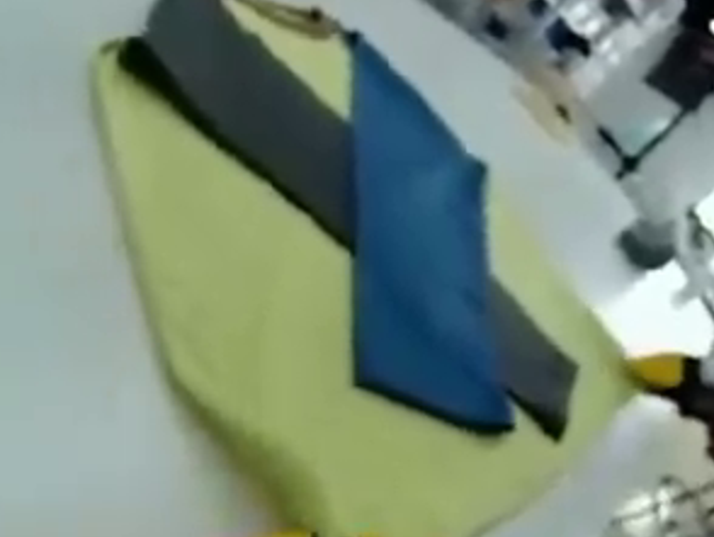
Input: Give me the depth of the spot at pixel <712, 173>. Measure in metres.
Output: I'd estimate 4.397 m.
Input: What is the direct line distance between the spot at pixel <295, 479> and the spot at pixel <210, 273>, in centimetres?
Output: It comes to 7.7 cm.
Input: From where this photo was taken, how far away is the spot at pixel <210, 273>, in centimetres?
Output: Roughly 17.5 cm.
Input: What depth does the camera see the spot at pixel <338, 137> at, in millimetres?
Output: Its depth is about 314 mm.
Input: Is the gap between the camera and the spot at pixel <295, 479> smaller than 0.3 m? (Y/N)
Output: Y
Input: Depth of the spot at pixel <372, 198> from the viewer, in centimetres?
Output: Looks like 28.8 cm.
